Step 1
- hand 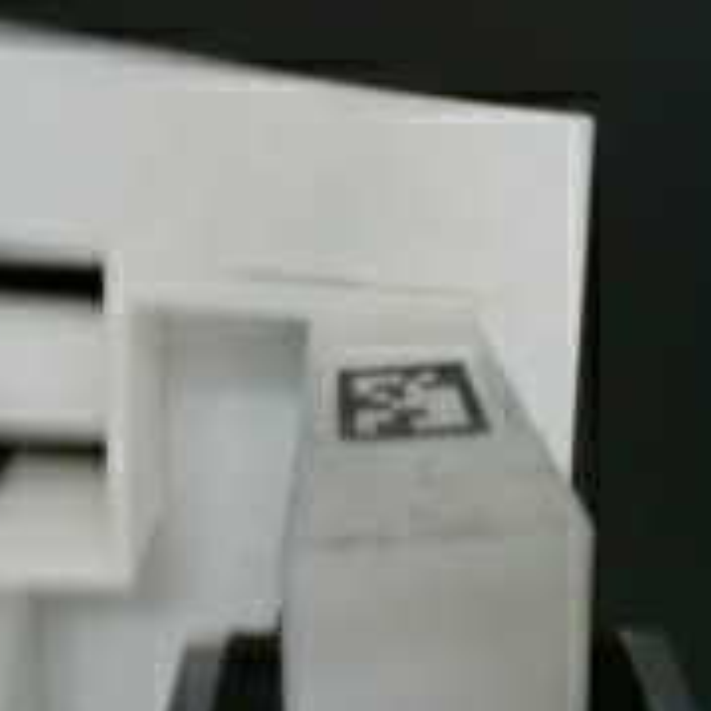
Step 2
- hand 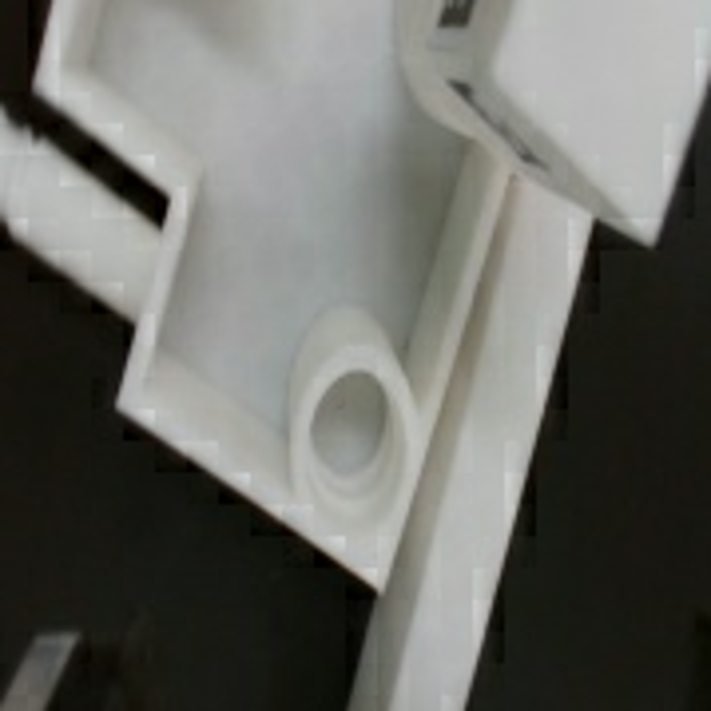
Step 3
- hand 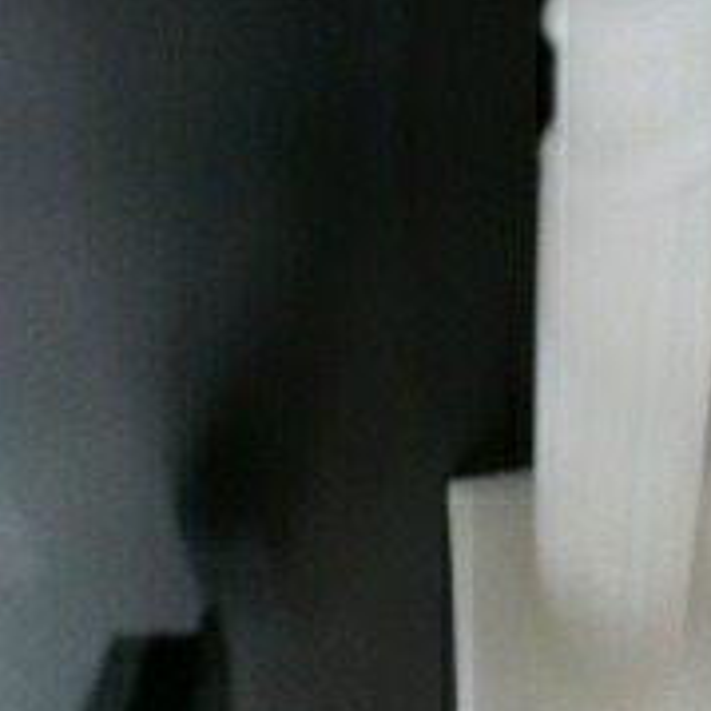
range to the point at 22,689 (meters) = 0.110
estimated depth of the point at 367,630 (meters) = 0.103
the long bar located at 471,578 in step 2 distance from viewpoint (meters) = 0.169
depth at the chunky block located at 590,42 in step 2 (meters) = 0.091
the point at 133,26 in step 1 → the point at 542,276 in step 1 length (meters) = 0.093
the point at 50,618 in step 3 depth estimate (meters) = 0.105
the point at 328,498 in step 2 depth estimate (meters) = 0.167
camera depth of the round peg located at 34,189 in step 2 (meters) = 0.152
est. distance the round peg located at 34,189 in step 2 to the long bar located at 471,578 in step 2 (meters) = 0.122
